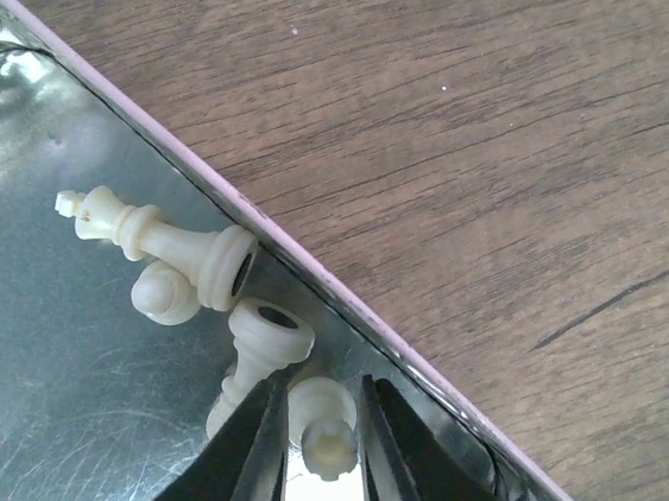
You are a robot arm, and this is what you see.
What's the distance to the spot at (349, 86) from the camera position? approximately 12.7 cm
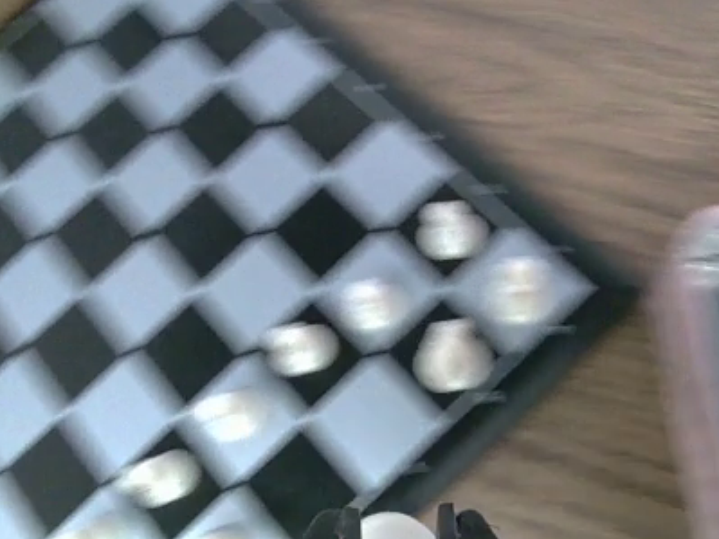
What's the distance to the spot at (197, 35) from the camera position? approximately 29.7 cm
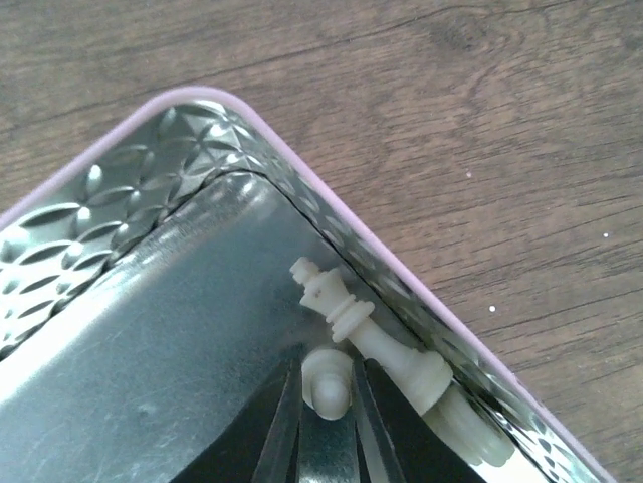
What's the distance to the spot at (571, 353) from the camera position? approximately 11.1 cm
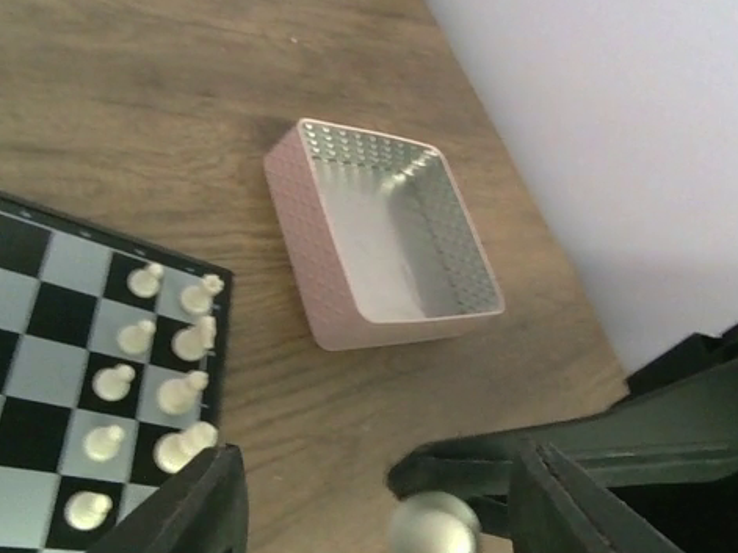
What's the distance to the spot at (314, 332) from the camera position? approximately 44.1 cm
